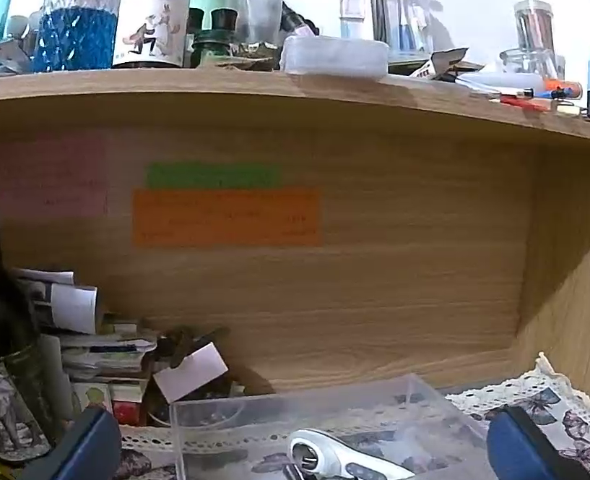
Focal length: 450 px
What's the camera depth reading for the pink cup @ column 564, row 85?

pink cup not visible

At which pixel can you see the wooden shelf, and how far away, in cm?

column 233, row 97, 27 cm

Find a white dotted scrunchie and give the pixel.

not in the image

